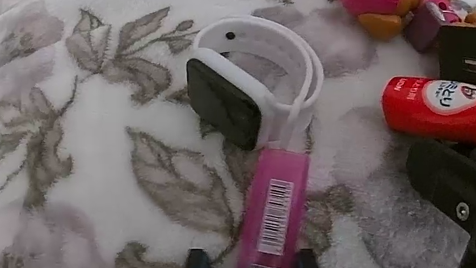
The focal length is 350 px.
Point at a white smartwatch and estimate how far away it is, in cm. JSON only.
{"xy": [225, 96], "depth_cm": 11.7}
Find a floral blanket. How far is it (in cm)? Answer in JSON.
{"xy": [8, 168], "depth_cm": 13.7}
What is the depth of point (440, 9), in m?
0.14
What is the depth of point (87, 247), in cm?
12.6
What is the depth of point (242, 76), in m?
0.11
